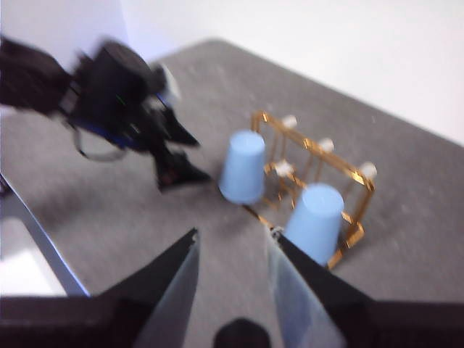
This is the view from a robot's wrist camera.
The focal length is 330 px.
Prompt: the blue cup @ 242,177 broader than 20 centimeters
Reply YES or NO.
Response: NO

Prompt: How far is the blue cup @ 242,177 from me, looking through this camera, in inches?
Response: 21.0 inches

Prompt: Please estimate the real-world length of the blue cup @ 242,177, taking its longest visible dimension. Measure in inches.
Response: 5.1 inches

